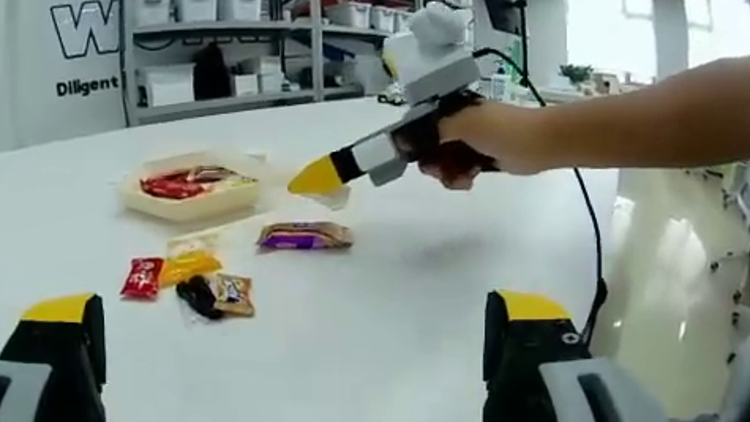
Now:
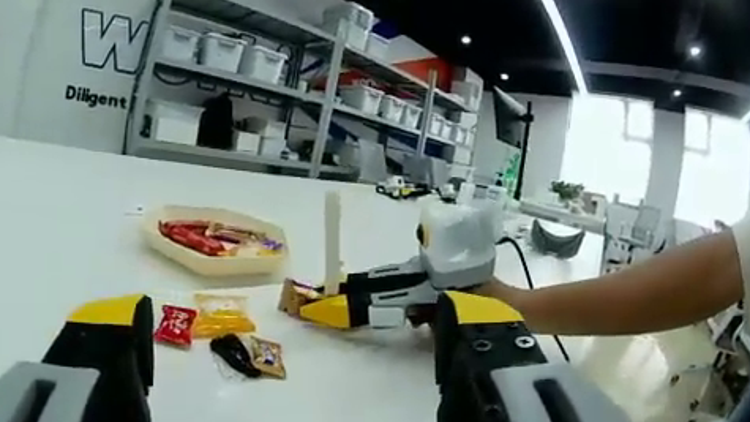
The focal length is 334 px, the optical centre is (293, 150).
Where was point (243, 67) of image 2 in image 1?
[223, 13]
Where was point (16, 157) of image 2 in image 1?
[12, 165]
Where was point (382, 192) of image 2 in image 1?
[384, 101]
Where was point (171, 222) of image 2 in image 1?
[151, 177]
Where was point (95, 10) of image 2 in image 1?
[63, 4]
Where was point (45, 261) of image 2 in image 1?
[32, 248]
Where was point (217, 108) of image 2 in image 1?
[207, 59]
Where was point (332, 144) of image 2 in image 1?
[331, 66]
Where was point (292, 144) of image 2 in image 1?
[292, 75]
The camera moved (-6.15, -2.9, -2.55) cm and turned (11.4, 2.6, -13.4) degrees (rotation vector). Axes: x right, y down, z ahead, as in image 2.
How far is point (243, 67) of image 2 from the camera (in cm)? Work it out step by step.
Same point in image 1: (223, 13)
Lens distortion: too large to triangulate
Estimated depth ≈ 242.5 cm
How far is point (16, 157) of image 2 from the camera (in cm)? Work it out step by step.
Same point in image 1: (12, 165)
Lens distortion: too large to triangulate
Estimated depth ≈ 60.5 cm
